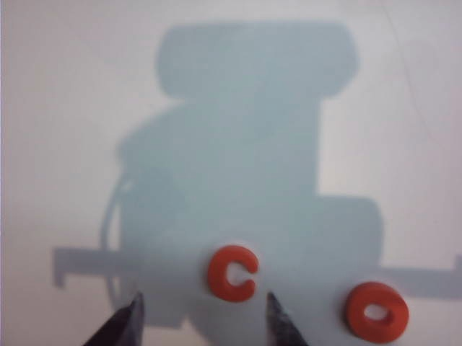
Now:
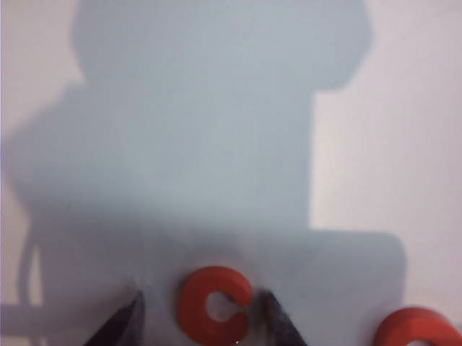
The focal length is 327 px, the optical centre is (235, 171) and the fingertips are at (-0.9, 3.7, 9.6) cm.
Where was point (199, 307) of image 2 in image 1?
[222, 272]
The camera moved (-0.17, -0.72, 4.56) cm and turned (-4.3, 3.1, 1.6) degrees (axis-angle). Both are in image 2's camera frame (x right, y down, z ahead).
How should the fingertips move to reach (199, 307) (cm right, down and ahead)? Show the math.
Same point in image 1: (222, 272)
Lens distortion: small
Without the rotation = (222, 272) rotated by (4.3, -3.1, -1.6) degrees = (207, 247)
Parallax in y = 247 - 307 = -60 px
Pixels from centre = 247 - 171 = 76 px
Depth = (focal length * move down - pixels from centre * move ahead) / parallax = (327 * (-0.72) - 76 * 4.56) / (-60) = (-235.44 - 346.56) / (-60) = -582 / (-60) = 9.7 cm
Right of the camera = (x - centre x) * depth / focal length = (199 - 235) * 9.7 / 327 = -1.1 cm
Down from the camera = (y - centre y) * depth / focal length = (307 - 171) * 9.7 / 327 = 4.0 cm
Offset = (right, down, depth) - fingertips = (-1.1, 4.0, 9.7) - (-0.9, 3.7, 9.6) = (-0.2, 0.3, 0.1) cm
Between the fingers? yes
